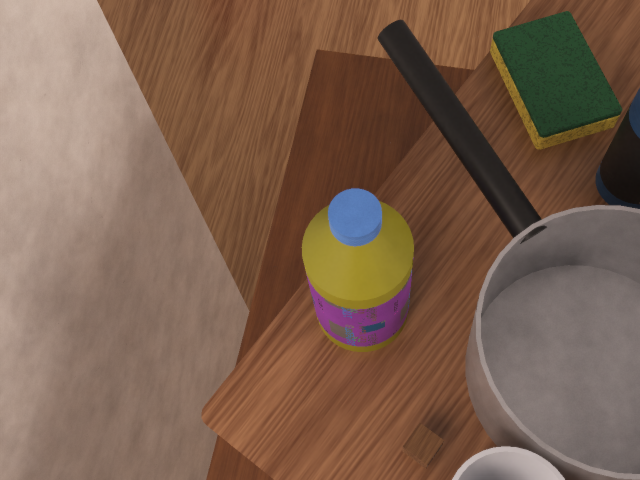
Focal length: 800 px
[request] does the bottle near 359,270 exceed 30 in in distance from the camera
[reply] Nope
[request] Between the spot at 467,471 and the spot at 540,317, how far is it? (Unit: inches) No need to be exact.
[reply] 6 in
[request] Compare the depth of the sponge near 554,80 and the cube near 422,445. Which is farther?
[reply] The sponge
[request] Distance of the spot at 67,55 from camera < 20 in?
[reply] Nope
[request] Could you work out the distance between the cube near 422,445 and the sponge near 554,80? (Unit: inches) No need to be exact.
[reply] 12 in
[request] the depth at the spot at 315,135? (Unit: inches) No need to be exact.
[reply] 26 in
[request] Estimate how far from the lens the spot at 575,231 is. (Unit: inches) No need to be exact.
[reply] 21 in
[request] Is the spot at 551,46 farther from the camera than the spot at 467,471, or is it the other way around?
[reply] The spot at 551,46
